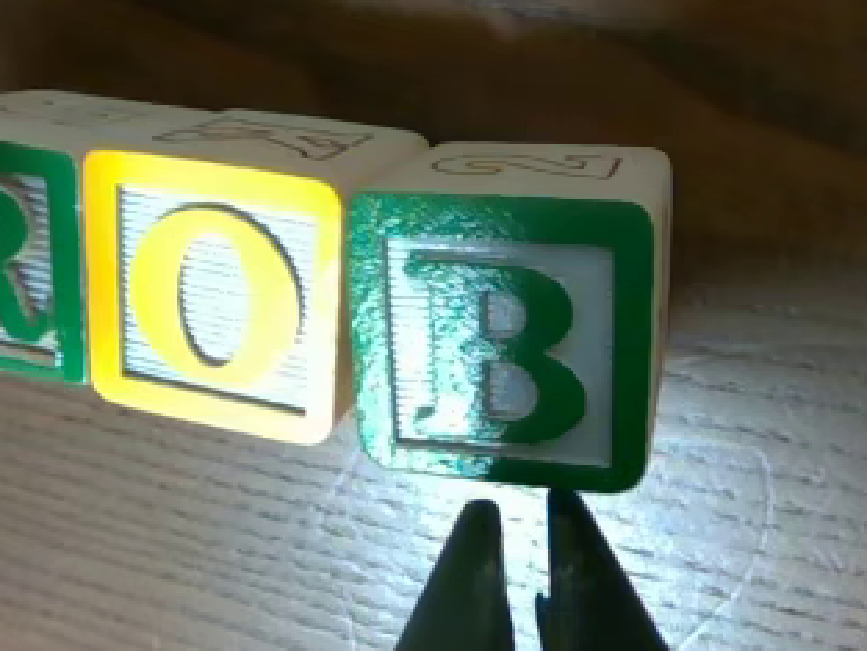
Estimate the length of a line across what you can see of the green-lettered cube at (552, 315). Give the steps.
Actual size ≈ 3.1 cm
Opposite edges: (351, 307), (663, 320)
Size in pixels = sqrt((663 - 351)^2 + (320 - 307)^2) = 312 px
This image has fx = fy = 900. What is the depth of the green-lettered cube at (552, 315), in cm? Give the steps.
Depth = focal length * actual size / size in pixels = 900 * 3.1 / 312 = 8.9 cm
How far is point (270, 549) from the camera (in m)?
0.14
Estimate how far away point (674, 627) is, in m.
0.13
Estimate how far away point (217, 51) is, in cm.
11.9
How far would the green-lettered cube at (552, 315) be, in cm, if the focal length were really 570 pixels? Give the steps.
Depth = focal length * actual size / size in pixels = 570 * 3.1 / 312 = 5.7 cm
